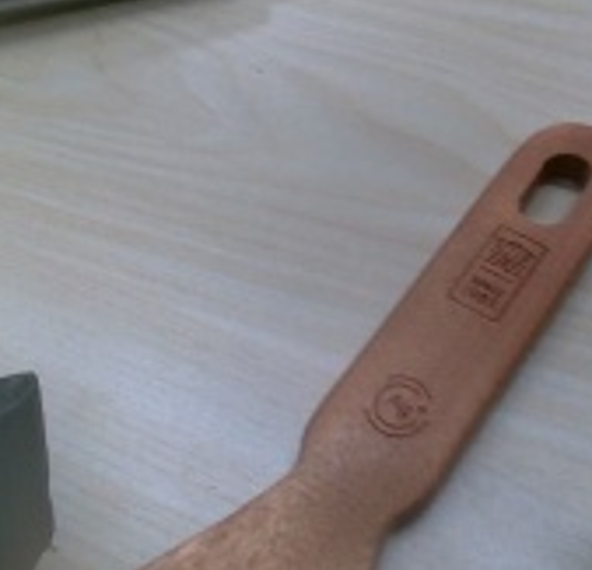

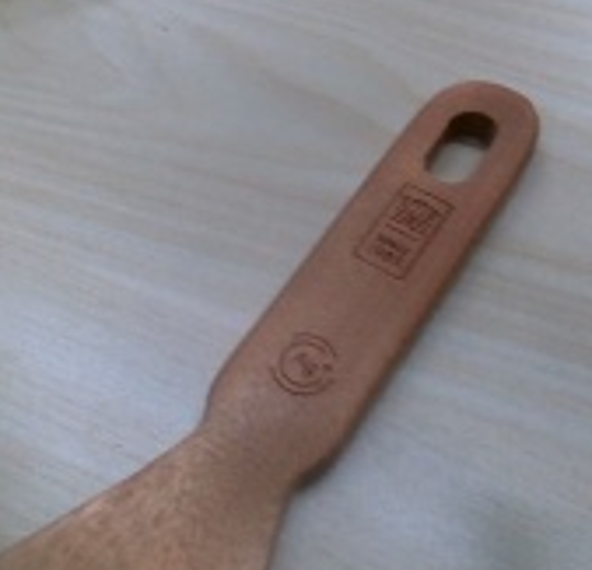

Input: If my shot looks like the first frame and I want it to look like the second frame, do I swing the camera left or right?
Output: Right.
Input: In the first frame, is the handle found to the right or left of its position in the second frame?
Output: Right.
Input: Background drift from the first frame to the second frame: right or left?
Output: Left.
